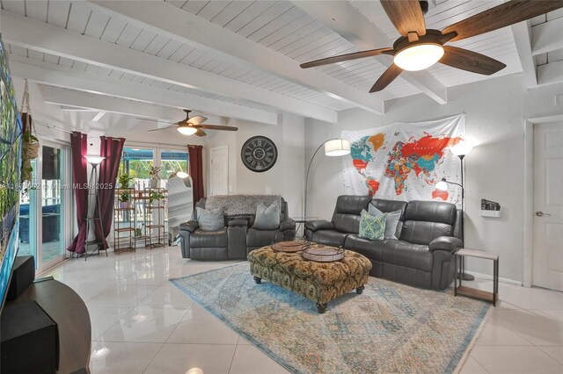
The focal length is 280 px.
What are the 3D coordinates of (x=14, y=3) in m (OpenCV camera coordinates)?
(-2.00, -1.37, 2.07)

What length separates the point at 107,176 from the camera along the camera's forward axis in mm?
5098

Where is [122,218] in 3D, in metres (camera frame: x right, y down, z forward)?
(-3.17, 0.62, 5.52)

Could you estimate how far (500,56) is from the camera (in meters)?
2.98

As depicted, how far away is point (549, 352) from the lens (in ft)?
6.81

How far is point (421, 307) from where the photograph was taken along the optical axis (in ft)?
9.07

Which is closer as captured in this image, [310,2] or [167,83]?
[310,2]

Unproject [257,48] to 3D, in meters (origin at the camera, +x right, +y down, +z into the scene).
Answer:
(-0.24, -1.35, 2.70)

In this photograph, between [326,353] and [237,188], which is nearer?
[326,353]

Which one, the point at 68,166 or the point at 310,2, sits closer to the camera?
the point at 310,2

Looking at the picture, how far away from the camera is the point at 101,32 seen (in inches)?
97.0

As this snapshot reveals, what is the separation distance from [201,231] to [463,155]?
13.2 ft

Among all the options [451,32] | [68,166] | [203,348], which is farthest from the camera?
[68,166]

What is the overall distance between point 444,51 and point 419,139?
2.48 meters

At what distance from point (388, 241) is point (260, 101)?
2651 mm

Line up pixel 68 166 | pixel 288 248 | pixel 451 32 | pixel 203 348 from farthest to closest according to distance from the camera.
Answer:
1. pixel 68 166
2. pixel 288 248
3. pixel 203 348
4. pixel 451 32

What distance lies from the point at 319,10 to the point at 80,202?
495cm

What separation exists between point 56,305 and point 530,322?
12.2 feet

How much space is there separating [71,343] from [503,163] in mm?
4533

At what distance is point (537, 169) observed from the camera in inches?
132

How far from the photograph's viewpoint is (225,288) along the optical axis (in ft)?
10.8

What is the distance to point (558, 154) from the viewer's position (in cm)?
321

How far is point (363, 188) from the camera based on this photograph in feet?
15.9
